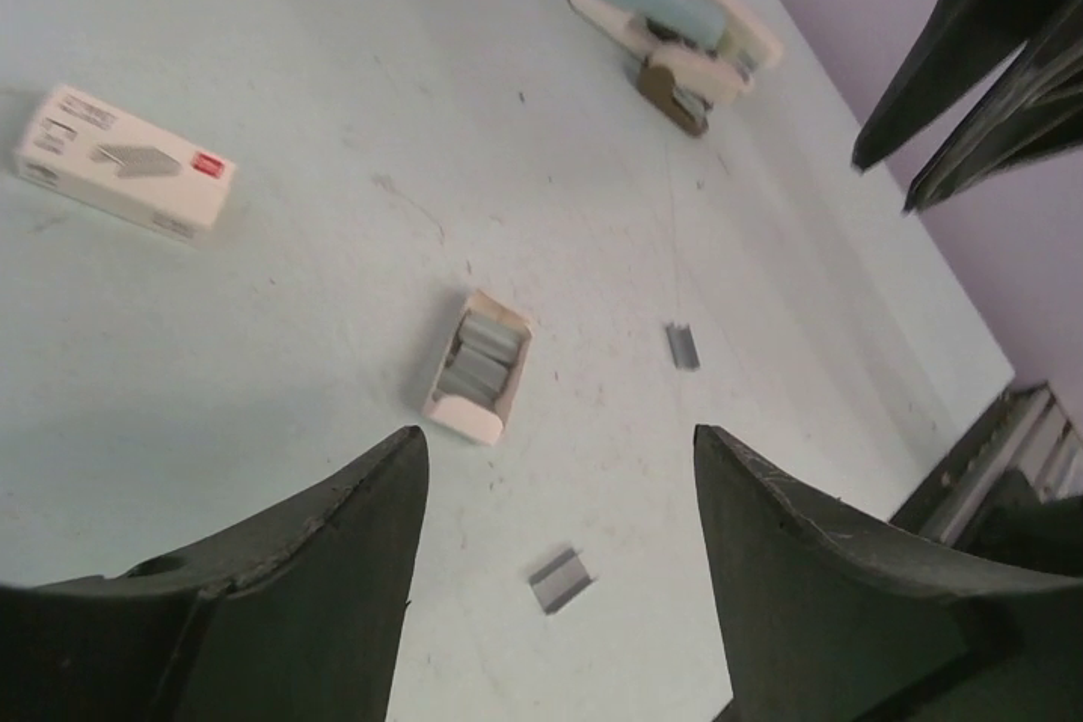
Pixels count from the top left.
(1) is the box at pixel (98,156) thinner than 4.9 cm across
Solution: yes
